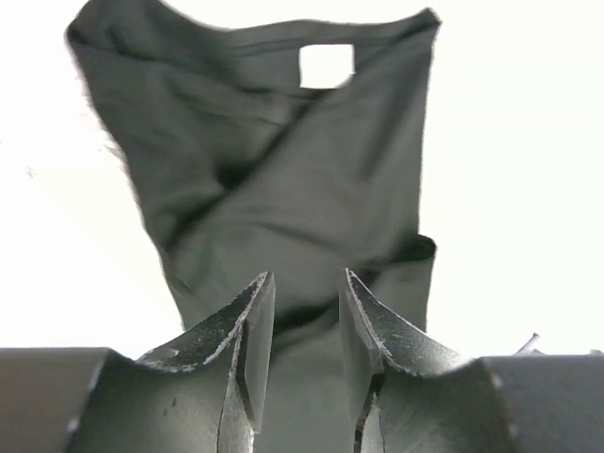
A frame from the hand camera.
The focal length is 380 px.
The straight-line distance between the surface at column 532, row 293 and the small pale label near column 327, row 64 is 23.9 in.
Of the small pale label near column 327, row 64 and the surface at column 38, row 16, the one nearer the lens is the surface at column 38, row 16.
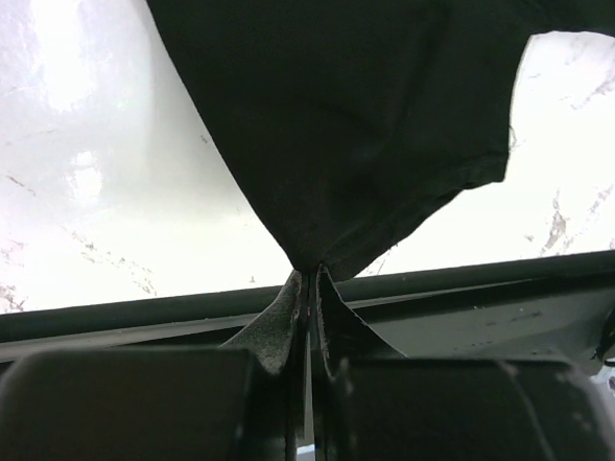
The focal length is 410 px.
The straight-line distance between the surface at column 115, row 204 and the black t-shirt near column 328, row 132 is 3.7 in.
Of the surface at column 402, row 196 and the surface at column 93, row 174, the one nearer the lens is the surface at column 93, row 174.
